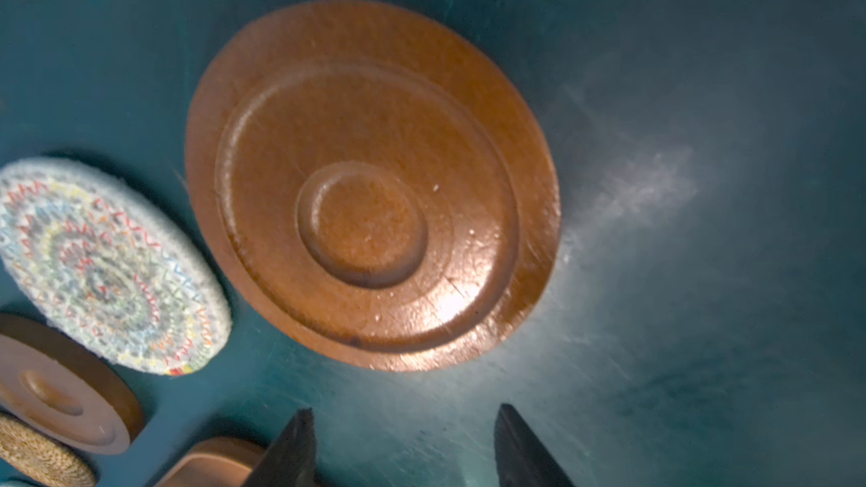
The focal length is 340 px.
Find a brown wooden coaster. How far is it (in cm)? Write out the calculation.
Pixel: (370, 163)
Edge pixels: (220, 52), (525, 316)
Size in the image = √((525 - 220)² + (316 - 52)²) = 403 px
Actual size ≈ 10.9 cm
Depth = focal length · actual size / size in the image = 340 · 10.9 / 403 = 9.2 cm
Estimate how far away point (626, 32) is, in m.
0.073
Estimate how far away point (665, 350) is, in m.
0.109
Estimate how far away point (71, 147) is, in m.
0.121
